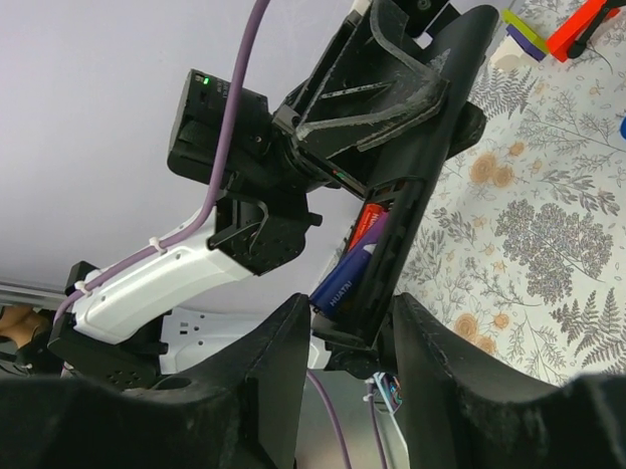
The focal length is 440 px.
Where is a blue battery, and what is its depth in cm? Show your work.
Position in the image: (351, 277)
Edge pixels: (318, 312), (388, 212)
Apparent size = √((388 - 318)² + (312 - 212)²) = 122 px
Real size ≈ 4.3 cm
Depth = focal length × real size / apparent size = 440 × 4.3 / 122 = 15.5 cm
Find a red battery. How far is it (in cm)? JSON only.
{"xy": [367, 223], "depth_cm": 16.7}
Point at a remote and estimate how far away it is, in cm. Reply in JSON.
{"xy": [423, 196], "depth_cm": 15.3}
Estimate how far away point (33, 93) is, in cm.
56.8
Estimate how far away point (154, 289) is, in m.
0.390
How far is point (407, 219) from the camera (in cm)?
15.0
